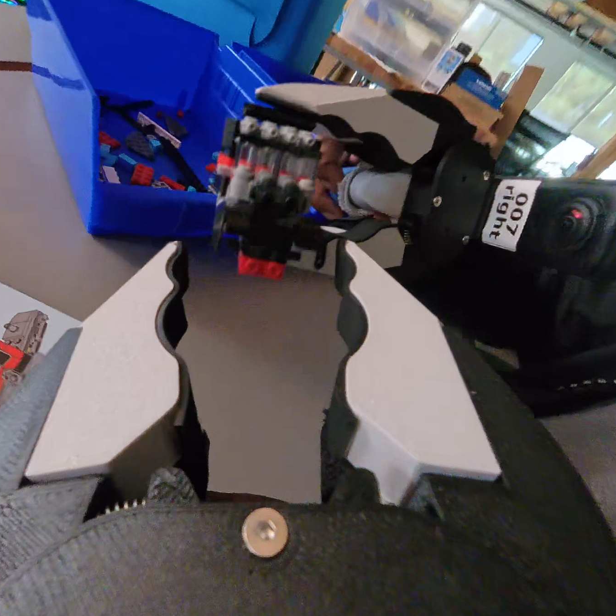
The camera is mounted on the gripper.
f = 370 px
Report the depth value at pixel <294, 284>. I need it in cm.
roughly 34.5 centimeters
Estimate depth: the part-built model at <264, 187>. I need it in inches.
roughly 4.9 inches
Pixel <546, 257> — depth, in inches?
roughly 7.9 inches
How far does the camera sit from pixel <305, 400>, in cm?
roughly 26.0 centimeters
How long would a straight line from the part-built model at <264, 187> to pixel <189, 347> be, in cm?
roughly 14.4 centimeters
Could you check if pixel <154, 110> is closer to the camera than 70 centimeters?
yes
